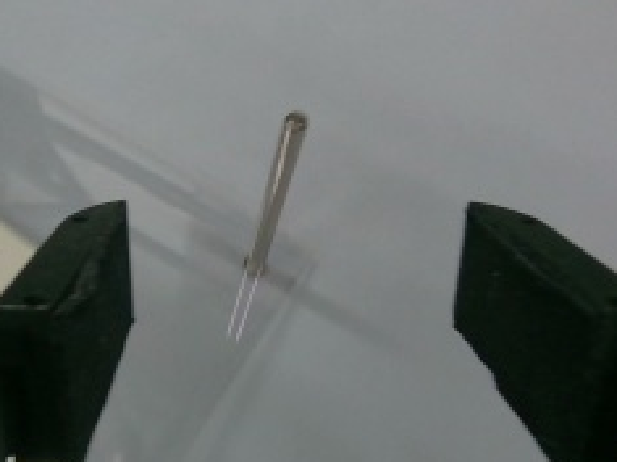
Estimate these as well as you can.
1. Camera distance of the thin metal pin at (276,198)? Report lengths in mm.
About 162mm
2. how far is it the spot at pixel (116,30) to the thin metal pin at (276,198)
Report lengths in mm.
About 121mm
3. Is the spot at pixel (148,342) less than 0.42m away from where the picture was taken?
Yes
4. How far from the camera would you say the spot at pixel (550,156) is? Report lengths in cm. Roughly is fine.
About 23cm
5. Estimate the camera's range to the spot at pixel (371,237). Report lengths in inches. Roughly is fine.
About 8in
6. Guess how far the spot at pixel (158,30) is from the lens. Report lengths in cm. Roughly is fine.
About 23cm
